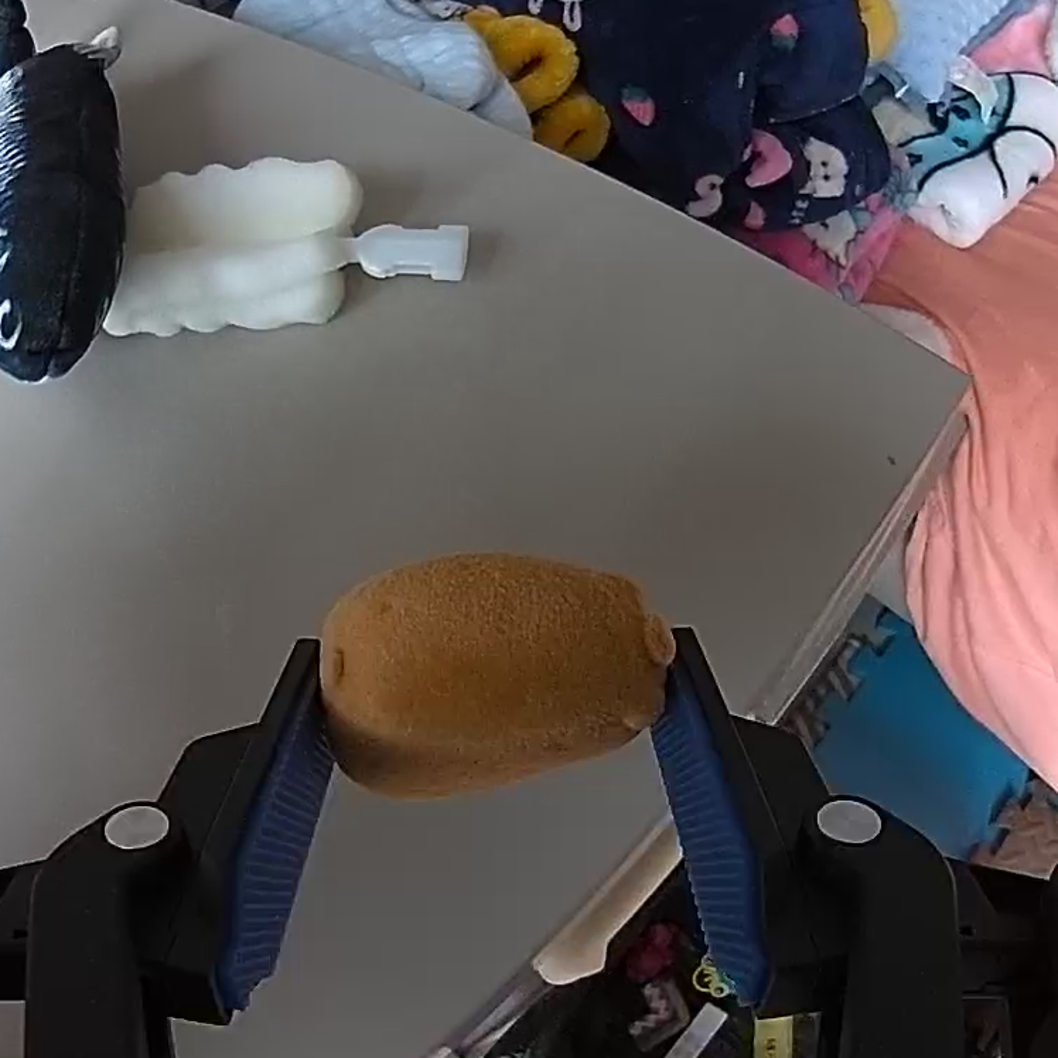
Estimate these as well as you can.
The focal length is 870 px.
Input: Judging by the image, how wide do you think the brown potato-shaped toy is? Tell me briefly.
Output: Approximately 2.8 cm.
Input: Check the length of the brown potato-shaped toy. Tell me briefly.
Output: Around 4.3 cm long.
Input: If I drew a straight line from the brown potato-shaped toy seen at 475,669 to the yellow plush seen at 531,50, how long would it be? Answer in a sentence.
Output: That's roughly 38.9 cm.
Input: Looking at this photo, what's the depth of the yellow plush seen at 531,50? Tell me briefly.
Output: Looks like 41.3 cm.
